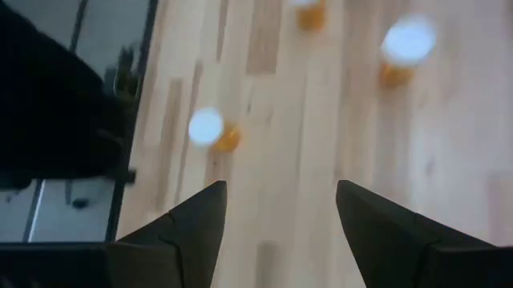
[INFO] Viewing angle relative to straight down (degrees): 21 deg
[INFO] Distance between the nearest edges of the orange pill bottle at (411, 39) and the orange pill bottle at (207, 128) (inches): 7 inches
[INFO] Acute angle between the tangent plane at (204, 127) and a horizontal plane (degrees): 6 deg
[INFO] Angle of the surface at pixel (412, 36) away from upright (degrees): 88 deg
